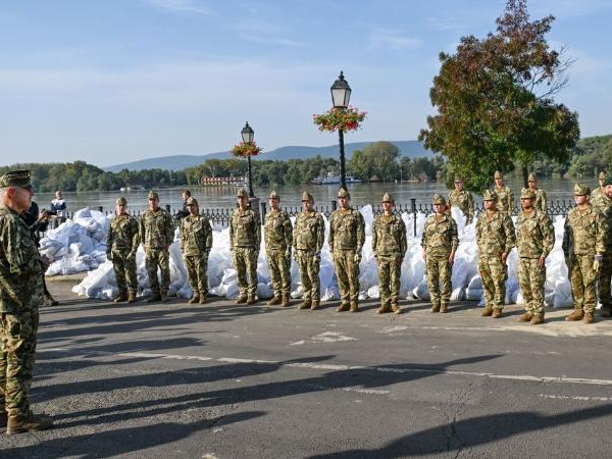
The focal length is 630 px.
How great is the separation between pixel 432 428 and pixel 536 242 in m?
4.87

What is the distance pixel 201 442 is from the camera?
506cm

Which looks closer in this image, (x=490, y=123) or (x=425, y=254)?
(x=425, y=254)

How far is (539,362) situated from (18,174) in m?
5.59

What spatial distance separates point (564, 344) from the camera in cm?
754

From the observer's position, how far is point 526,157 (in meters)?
20.5

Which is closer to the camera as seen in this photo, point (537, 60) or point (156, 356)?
point (156, 356)

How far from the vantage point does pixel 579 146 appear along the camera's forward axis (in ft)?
224

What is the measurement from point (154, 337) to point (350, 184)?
67082 millimetres

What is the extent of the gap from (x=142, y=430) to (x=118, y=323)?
5101mm

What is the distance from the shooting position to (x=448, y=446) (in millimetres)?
4711

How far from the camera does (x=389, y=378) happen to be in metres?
6.44

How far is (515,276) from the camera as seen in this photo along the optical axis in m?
10.6

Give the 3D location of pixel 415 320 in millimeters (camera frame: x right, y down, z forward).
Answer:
(1666, 1387, 9422)

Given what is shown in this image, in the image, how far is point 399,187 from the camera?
66440 millimetres

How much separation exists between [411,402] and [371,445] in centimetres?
103

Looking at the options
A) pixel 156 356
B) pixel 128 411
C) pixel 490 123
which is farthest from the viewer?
pixel 490 123

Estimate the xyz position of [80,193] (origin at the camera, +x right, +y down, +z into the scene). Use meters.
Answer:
(-28.21, -4.53, 80.31)

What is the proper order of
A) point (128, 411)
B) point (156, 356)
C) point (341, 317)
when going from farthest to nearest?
point (341, 317)
point (156, 356)
point (128, 411)

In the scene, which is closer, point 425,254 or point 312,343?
point 312,343

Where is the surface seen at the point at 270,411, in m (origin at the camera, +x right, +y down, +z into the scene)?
(-0.31, 1.64, 5.66)

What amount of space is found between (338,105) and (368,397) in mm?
9284

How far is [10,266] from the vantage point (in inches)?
218
